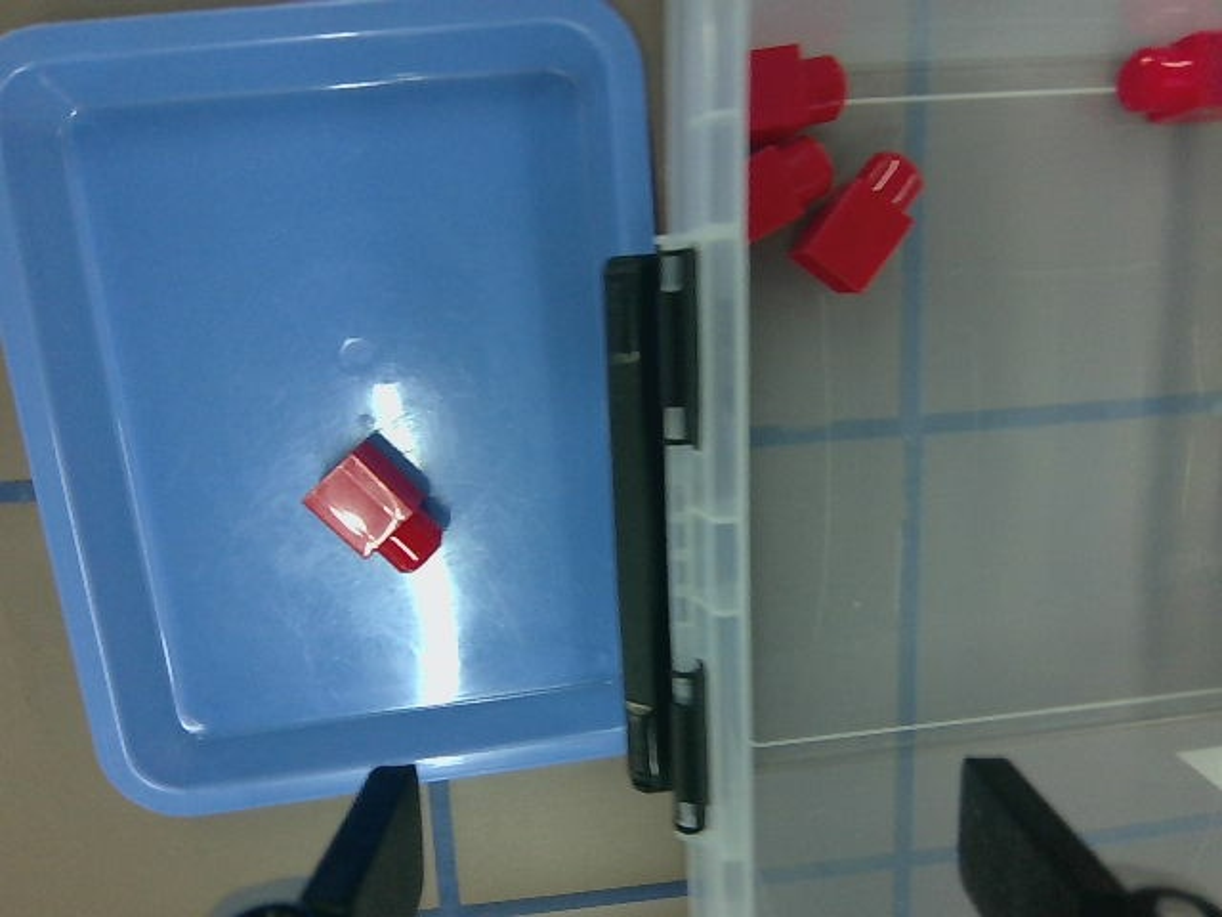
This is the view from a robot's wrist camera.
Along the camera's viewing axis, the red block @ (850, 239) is 36.5cm out.
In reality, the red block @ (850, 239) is 3.3cm wide.
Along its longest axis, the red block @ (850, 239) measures 5.8cm.
